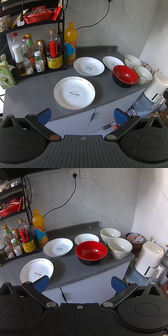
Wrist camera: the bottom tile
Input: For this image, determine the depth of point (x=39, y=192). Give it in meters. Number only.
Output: 0.559
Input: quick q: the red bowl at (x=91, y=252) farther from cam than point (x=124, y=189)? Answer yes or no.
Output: no
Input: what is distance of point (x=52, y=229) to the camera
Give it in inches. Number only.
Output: 31.0
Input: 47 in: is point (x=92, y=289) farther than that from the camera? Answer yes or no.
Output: no
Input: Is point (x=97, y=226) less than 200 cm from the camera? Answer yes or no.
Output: yes
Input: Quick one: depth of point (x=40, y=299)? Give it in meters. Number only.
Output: 0.058
